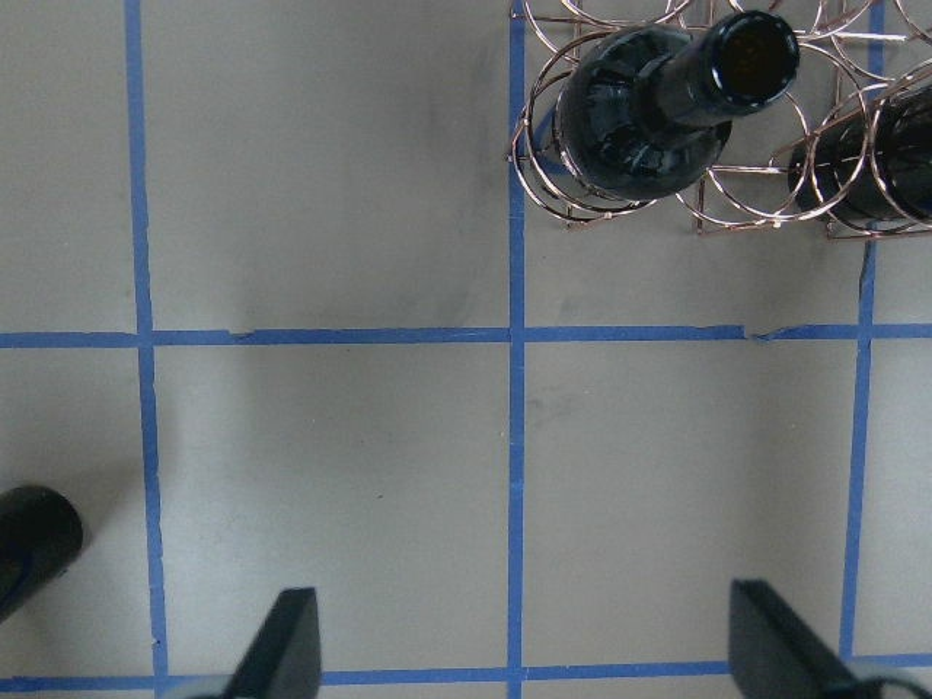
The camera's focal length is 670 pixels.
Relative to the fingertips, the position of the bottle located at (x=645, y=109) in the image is higher.
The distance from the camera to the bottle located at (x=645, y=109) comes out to 24.2 cm.
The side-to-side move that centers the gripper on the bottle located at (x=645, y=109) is 5.1 cm to the right.
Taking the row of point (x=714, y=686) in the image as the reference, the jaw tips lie above it.
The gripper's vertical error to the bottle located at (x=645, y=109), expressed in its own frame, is 13.7 cm up.
